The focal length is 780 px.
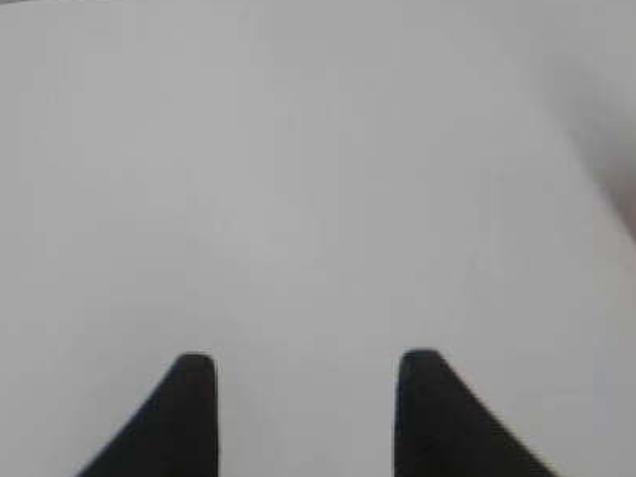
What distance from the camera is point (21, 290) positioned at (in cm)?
46.5

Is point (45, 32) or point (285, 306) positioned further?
point (45, 32)

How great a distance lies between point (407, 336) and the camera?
1.409 ft

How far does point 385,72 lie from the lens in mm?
598

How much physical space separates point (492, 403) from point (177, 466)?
1.090 feet

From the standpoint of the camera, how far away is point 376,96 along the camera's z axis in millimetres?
578

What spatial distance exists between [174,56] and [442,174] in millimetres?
254

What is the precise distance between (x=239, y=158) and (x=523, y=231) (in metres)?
0.194

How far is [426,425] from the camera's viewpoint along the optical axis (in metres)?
0.099

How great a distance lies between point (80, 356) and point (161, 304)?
53 millimetres

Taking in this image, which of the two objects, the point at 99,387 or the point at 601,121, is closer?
the point at 99,387

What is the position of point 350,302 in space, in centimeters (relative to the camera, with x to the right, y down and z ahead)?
(1.8, 3.6, 44.7)

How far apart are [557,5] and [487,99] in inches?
5.76

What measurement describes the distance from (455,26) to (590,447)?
0.372 metres

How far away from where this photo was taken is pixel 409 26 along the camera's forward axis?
2.106 feet

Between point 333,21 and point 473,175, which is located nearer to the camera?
point 473,175

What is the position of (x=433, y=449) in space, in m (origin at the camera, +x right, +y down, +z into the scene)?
(0.014, 0.025, 0.096)

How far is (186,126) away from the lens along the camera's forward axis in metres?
0.565

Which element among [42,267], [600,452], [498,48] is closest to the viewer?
[600,452]

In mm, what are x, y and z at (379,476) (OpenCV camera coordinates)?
(28, 110, 377)

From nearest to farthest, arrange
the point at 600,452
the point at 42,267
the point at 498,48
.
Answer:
the point at 600,452 < the point at 42,267 < the point at 498,48

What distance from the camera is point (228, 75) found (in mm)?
606

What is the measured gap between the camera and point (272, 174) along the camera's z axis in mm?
524
